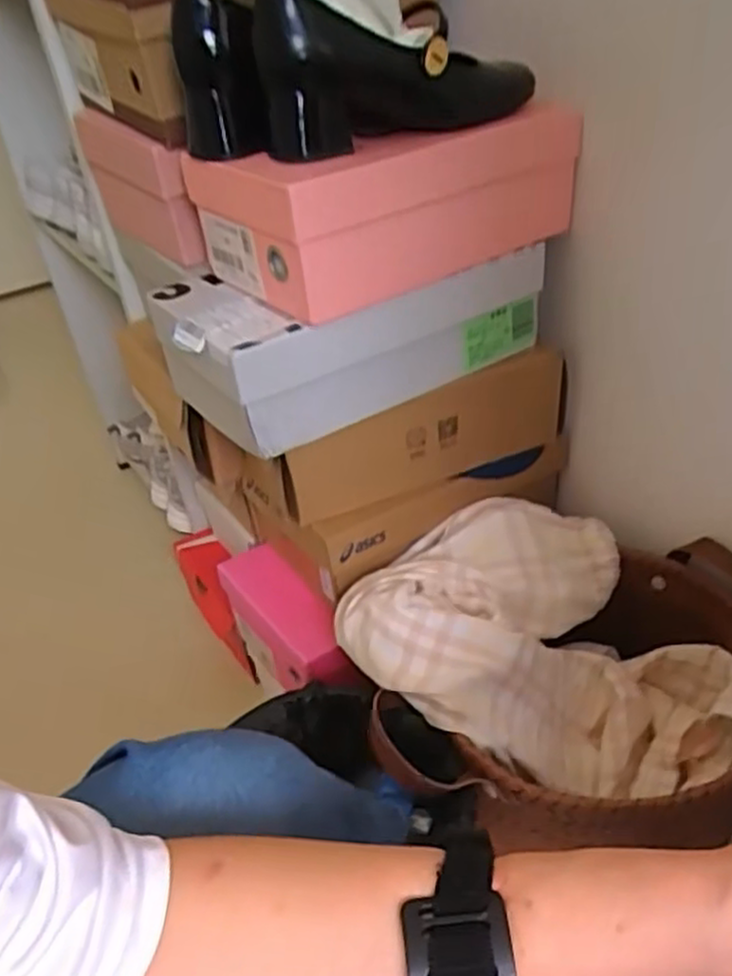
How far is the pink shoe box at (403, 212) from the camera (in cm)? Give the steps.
Opposite edges: (204, 246), (574, 189)
Actual size ≈ 30.9 cm
Size in pixels = √((574 − 204)² + (246 − 189)²) = 374 px
Focal length ≈ 760 px
Distance = focal length × actual size / size in pixels = 760 × 30.9 / 374 = 62.8 cm
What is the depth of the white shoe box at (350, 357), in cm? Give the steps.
Opposite edges: (167, 369), (535, 340)
Actual size ≈ 32.8 cm
Size in pixels = √((535 − 167)² + (369 − 340)²) = 369 px
Distance = focal length × actual size / size in pixels = 760 × 32.8 / 369 = 67.6 cm
